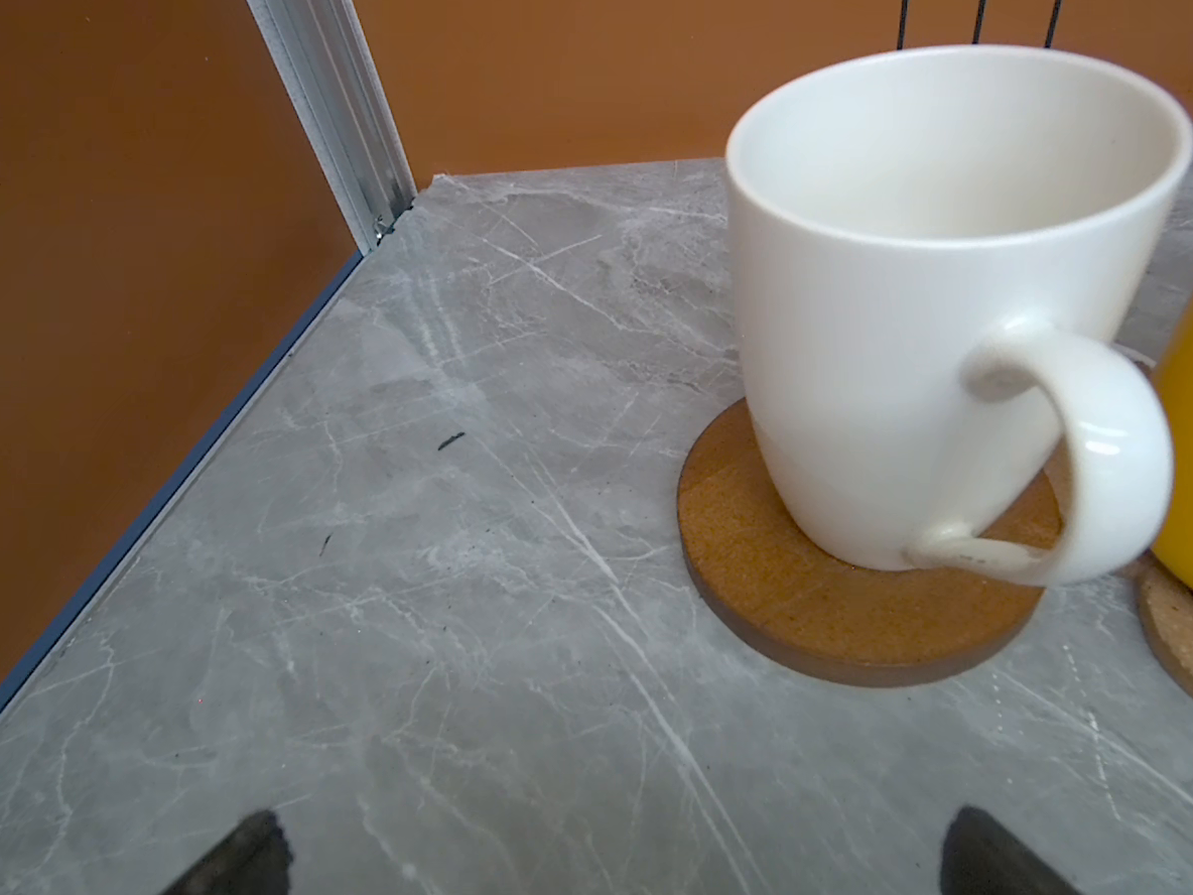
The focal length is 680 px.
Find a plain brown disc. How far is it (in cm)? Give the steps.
Position in the image: (851, 624)
Opposite edges: (679, 480), (971, 666)
Apparent size = √((971 − 679)² + (666 − 480)²) = 346 px
True size ≈ 9.5 cm
Distance from the camera = focal length × true size ÷ apparent size = 680 × 9.5 ÷ 346 = 18.7 cm
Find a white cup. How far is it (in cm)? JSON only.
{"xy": [952, 187], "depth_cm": 16.9}
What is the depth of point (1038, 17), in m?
0.352
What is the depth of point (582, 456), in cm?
25.6
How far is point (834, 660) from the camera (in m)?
0.177
